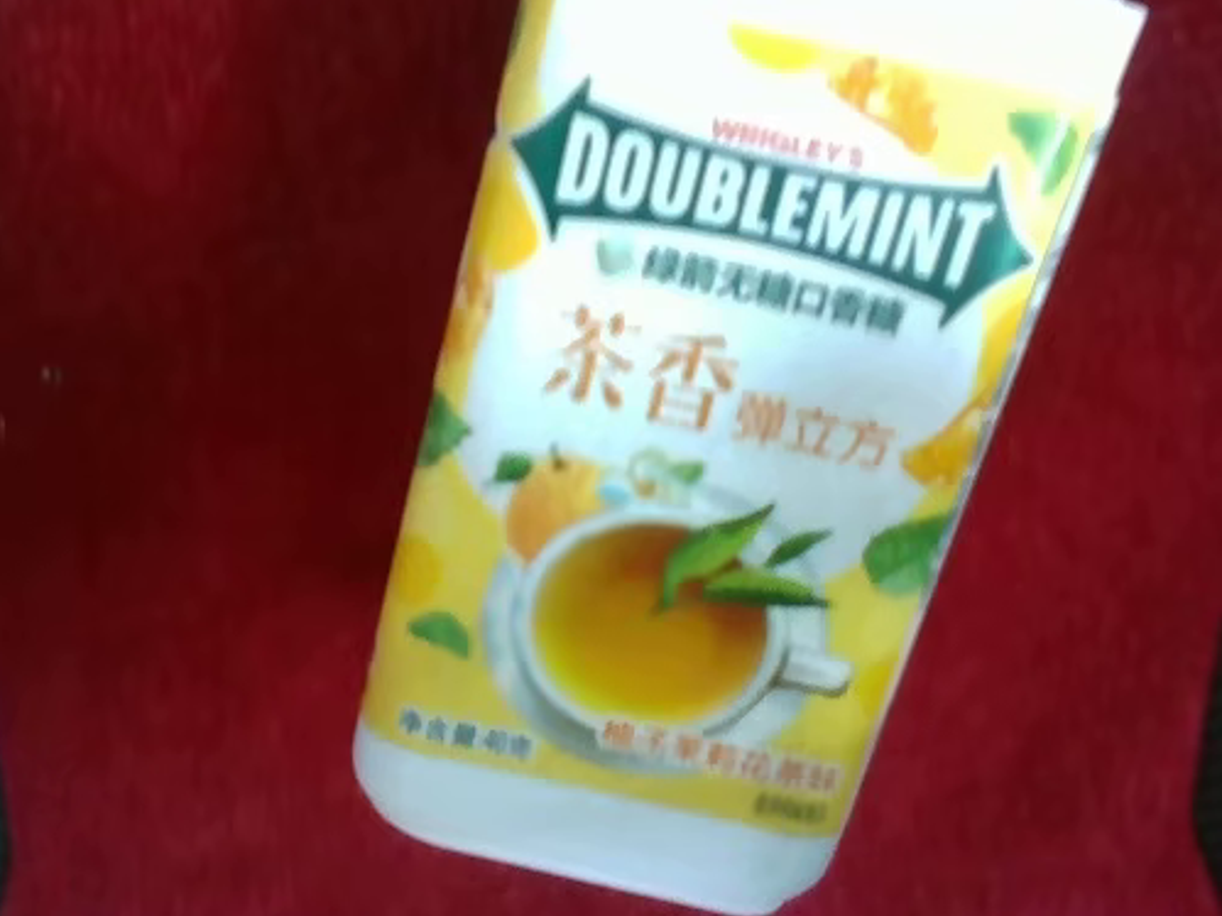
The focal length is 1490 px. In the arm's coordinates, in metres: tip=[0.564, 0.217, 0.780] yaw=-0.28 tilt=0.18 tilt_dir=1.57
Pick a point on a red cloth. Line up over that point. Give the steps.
Red cloth: pixel (131, 79)
Going straight down, the gripper lands at: (599, 737)
Offset right in the image ≈ -0.044 m
Offset up in the image ≈ 0.052 m
Image right, in the arm's axes = (cos(yaw), sin(yaw)) = (cos(-0.28), sin(-0.28)) = (0.961, -0.276)
Image up, in the arm's axes = (-sin(yaw), cos(yaw)) = (0.276, 0.961)
Move = offset right * image right + offset up * image up = -0.044 * (0.961, -0.276) + 0.052 * (0.276, 0.961) = (-0.028, 0.062) m
Target = tip + move = (0.564, 0.217) + (-0.028, 0.062) = (0.536, 0.279) m
Distance to move = sqrt((-0.028)^2 + 0.062^2) = 0.068 m
Already lined up (within 0.02 m)? 0.068 >= 0.02, so no
